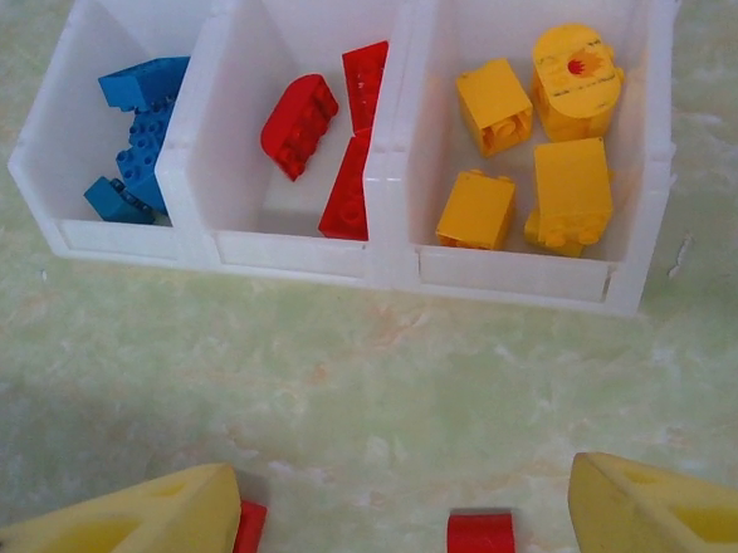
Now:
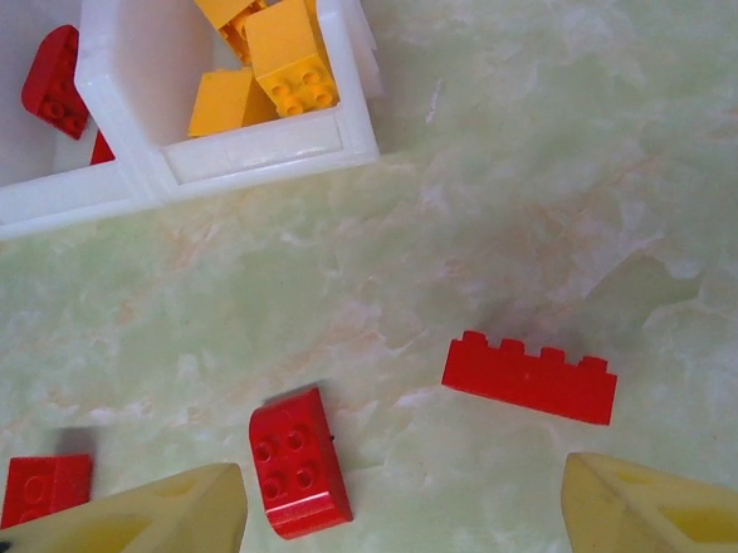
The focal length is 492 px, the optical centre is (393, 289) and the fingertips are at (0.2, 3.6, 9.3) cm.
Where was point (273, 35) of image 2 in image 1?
[569, 178]
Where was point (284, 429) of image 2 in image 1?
out of view
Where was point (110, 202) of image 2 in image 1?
[341, 276]
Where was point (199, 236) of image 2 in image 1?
[406, 320]
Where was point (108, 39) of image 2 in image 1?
[405, 142]
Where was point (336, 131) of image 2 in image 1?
[603, 286]
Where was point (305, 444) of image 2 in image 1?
out of view
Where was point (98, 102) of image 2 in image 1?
[378, 196]
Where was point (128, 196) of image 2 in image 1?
[363, 277]
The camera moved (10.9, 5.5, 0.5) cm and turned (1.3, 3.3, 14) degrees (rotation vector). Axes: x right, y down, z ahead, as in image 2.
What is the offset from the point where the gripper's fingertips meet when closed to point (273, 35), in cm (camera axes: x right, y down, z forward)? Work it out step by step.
Same point in image 1: (569, 178)
Lens distortion: small
Without the rotation = (569, 178) rotated by (-1.3, -3.3, -14) degrees = (507, 156)
Disparity in x = 507 − 273 = 234 px
Pixels from centre = 507 − 393 = 114 px
Depth = (focal length × move right − pixels from centre × move ahead) ÷ disparity = (492 × 10.9 − 114 × 0.5) ÷ 234 = (5362.8 − 57) ÷ 234 = 5305.8 ÷ 234 = 22.7 cm
Right of the camera ≈ -5.6 cm
Down from the camera ≈ -11.9 cm
From the fingertips = (right, down, depth) − fingertips = (-5.6, -11.9, 22.7) − (0.2, 3.6, 9.3) = (-5.8, -15.5, 13.4) cm
Between the fingers? no
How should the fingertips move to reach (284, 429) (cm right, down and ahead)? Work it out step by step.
Same point in image 1: out of view, so can't triangulate
Depth by eye ≈ 22.0 cm
Right of the camera = (x − centre x) × depth ÷ focal length = (284 − 393) × 22.0 ÷ 492 = -4.9 cm
Down from the camera = (y − centre y) × depth ÷ focal length = (429 − 289) × 22.0 ÷ 492 = 6.3 cm
From the fingertips = (right, down, depth) − fingertips = (-4.9, 6.3, 22.0) − (0.2, 3.6, 9.3) = (-5.1, 2.7, 12.7) cm
Between the fingers? no
